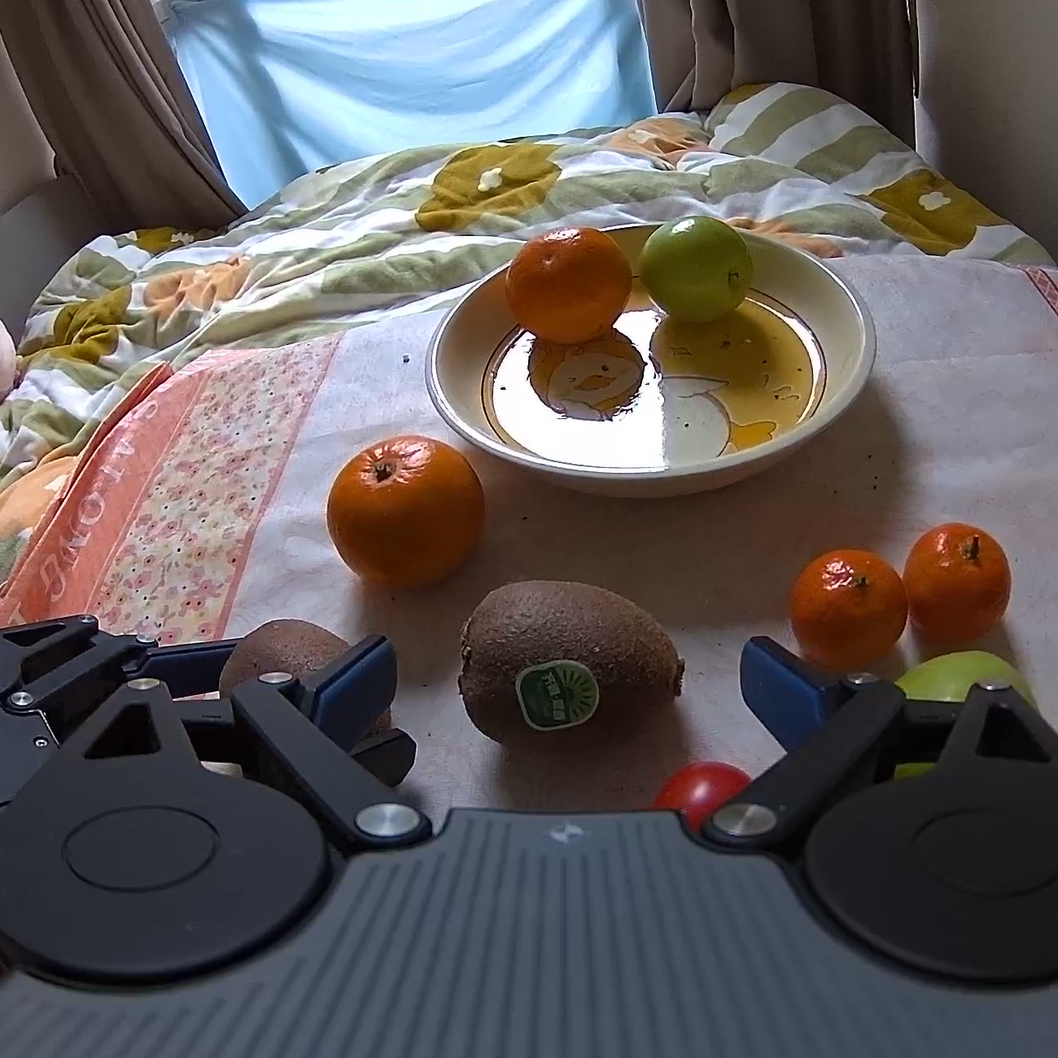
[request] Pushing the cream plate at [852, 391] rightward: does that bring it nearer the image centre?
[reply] no
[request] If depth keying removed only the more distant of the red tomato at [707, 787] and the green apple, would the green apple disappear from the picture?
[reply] yes
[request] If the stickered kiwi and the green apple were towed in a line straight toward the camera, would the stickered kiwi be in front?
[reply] yes
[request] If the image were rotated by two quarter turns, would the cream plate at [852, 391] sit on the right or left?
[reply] left
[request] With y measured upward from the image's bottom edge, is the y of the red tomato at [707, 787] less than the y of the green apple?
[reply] yes
